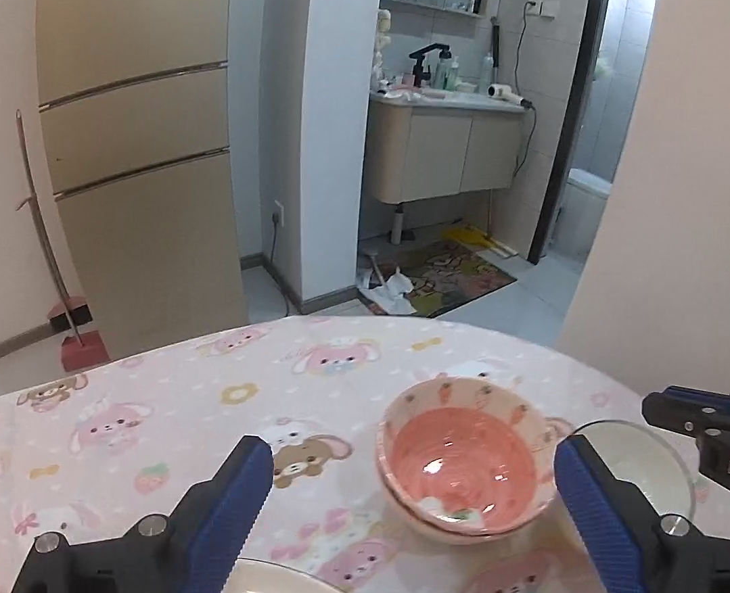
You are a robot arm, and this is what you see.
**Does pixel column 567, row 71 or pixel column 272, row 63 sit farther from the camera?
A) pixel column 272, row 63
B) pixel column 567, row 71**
B)

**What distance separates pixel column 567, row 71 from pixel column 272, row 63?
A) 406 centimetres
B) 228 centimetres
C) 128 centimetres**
C)

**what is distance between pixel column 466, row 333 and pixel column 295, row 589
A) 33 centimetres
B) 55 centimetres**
A)

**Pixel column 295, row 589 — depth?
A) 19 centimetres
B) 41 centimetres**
A)

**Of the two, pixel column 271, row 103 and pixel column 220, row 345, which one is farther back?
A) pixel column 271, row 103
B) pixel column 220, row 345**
A)

